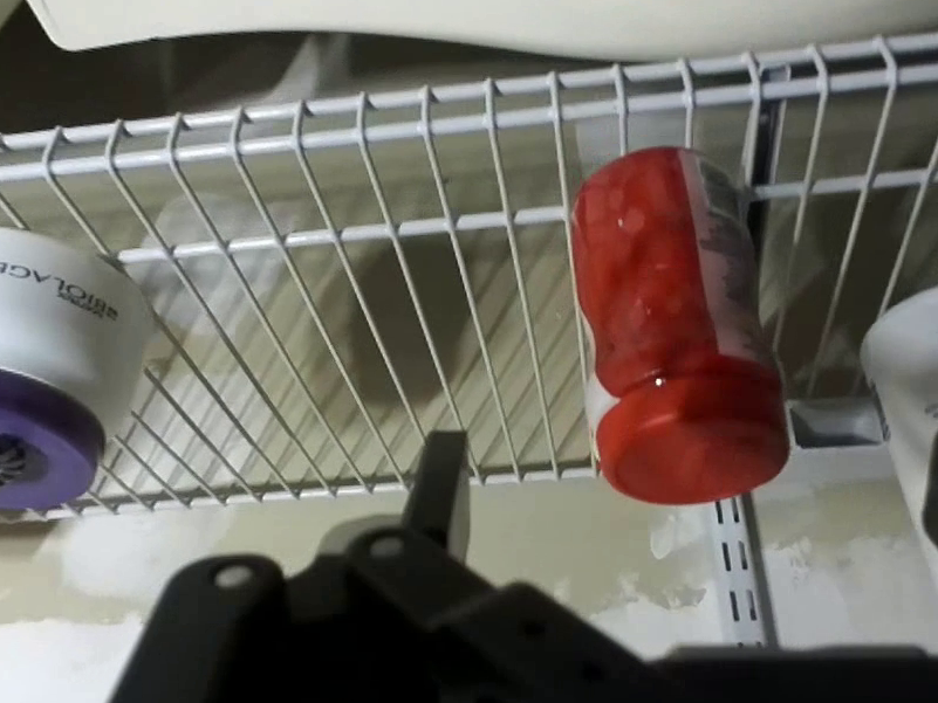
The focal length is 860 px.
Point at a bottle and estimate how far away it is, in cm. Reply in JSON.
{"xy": [683, 379], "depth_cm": 27.2}
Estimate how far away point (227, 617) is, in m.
0.100
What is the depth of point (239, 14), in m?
0.534
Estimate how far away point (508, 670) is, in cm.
8.5
